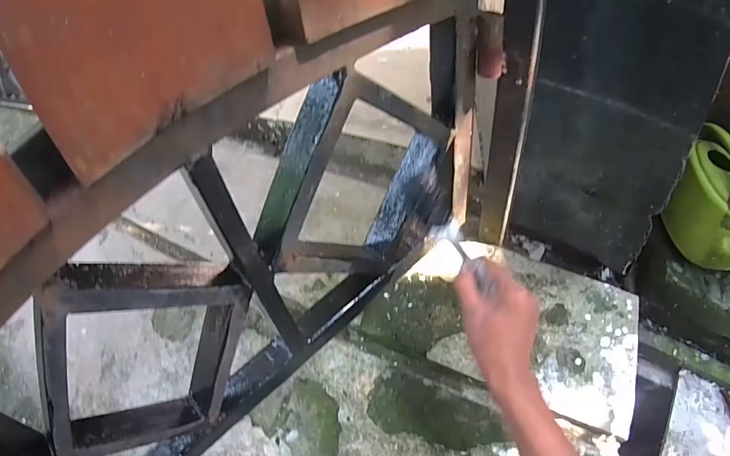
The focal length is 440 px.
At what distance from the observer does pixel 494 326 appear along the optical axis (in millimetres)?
397

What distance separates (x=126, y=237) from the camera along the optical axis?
2.866 feet

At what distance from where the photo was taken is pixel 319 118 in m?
0.343

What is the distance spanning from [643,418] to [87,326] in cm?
129.7

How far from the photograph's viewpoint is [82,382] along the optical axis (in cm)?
74.2

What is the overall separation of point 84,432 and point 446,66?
50.6 cm

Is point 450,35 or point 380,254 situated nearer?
point 450,35

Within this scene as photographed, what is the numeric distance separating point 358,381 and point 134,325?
1.522 ft

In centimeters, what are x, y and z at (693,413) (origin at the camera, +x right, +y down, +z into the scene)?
(59.4, 31.2, 58.2)

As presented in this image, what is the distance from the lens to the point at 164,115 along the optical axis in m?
0.233

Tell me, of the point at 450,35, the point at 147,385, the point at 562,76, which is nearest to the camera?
the point at 450,35

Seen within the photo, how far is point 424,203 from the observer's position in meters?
0.503

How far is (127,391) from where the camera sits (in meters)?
0.699

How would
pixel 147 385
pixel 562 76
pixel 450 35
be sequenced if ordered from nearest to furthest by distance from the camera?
1. pixel 450 35
2. pixel 562 76
3. pixel 147 385

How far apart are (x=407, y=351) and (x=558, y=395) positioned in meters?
0.224

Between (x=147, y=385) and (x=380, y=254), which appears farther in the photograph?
(x=147, y=385)

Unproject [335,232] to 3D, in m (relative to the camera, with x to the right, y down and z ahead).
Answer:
(-0.049, 0.007, 0.737)

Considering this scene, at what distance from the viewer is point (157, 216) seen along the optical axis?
859 mm

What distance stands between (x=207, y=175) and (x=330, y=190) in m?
0.493

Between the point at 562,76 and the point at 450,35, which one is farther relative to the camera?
the point at 562,76

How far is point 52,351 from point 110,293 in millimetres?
62

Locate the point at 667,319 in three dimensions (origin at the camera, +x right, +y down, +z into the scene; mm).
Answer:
(561, 151, 669)

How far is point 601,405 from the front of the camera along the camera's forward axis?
0.505 metres
